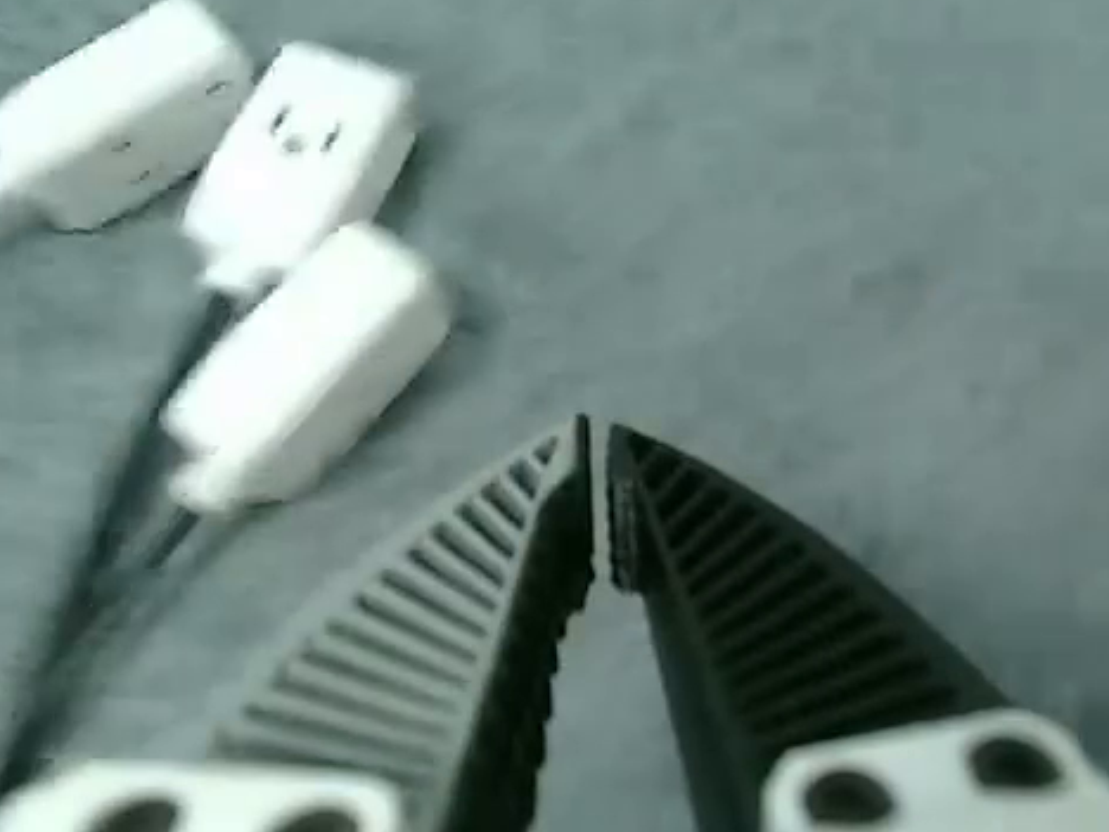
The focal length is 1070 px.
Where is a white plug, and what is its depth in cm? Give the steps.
Position in the image: (122, 117)
Endpoints: (69, 58), (152, 196)
Span in pixels = sqrt((152 - 69)**2 + (196 - 58)**2) = 161 px
Actual span ~ 3.2 cm
Distance from the camera = focal length * actual span / span in pixels = 1070 * 3.2 / 161 = 21.3 cm
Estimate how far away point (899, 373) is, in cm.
22.6
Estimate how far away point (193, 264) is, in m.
0.226
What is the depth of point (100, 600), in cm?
18.9
